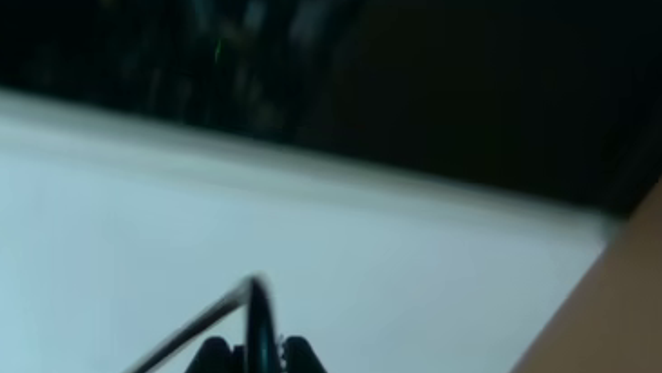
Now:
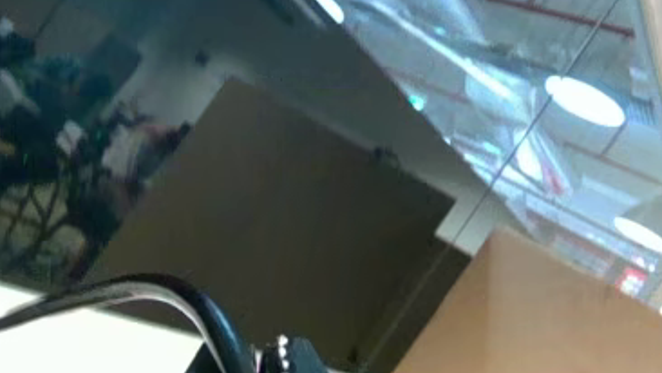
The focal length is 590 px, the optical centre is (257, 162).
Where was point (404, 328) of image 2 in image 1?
[650, 172]
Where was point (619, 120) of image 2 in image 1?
out of view
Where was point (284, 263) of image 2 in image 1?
[498, 116]
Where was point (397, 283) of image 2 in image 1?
[636, 122]
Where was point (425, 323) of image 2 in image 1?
out of view
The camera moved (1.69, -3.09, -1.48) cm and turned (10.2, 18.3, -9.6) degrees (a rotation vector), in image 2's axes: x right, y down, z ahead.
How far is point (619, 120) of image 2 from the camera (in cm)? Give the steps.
Same point in image 1: out of view, so can't triangulate
Estimated depth ≈ 191.1 cm
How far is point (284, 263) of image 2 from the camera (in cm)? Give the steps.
Same point in image 1: (498, 116)
Lens distortion: small
Corrected for the turn = (498, 116) rotated by (-10.2, -18.3, 9.6) degrees = (294, 244)
Disparity in y = 244 − 263 = -19 px
Pixels from centre = 244 − 162 = 82 px
Depth = (focal length × move down − pixels from centre × move ahead) ÷ disparity = (590 × (-3.09) − 82 × (-1.48)) ÷ (-19) = (-1823.1 − (-121.36)) ÷ (-19) = -1701.74 ÷ (-19) = 89.6 cm
